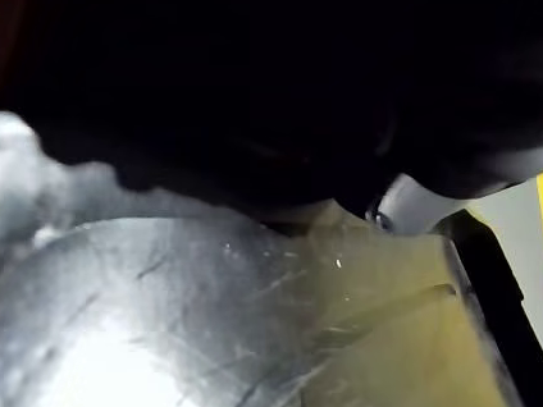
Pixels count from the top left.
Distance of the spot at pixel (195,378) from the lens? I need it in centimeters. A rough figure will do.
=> I'd say 7 centimeters.
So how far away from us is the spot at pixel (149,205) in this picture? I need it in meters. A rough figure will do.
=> It's about 0.08 meters away.
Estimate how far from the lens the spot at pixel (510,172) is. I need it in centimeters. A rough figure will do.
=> Roughly 8 centimeters from the viewpoint.
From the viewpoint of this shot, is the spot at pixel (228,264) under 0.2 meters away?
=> yes
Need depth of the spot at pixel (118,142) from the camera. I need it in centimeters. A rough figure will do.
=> Depth: 8 centimeters.
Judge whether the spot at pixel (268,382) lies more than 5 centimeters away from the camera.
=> yes
